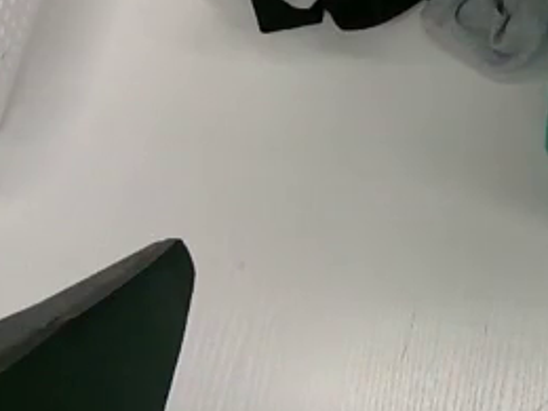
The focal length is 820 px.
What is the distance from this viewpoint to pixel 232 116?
525 millimetres

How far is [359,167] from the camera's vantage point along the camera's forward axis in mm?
494

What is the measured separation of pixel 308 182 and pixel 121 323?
378 mm

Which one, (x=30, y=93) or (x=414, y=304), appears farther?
(x=30, y=93)

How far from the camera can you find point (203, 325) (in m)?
0.488

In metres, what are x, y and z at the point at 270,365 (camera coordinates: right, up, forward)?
(0.000, -0.089, 0.471)

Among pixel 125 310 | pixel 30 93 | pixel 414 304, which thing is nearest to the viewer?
pixel 125 310

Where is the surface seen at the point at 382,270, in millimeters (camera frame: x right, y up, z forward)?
(63, -37, 471)

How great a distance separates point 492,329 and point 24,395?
0.380 meters

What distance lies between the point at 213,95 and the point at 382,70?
10.8 centimetres

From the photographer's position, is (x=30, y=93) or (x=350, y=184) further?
(x=30, y=93)

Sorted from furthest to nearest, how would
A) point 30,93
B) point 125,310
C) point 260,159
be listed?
point 30,93 → point 260,159 → point 125,310

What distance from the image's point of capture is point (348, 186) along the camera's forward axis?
492 mm

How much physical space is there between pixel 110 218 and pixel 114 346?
1.337ft

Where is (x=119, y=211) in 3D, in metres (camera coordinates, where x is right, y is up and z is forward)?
(-0.091, -0.003, 0.524)

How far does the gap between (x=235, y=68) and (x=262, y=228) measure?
0.360 feet

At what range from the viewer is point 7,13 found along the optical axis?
51.4 cm

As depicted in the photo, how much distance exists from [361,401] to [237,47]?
0.779ft

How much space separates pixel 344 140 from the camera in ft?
1.647

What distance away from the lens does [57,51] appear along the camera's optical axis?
22.51 inches

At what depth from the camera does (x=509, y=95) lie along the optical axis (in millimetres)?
484

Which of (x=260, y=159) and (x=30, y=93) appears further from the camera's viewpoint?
(x=30, y=93)

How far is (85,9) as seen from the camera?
57.8 cm
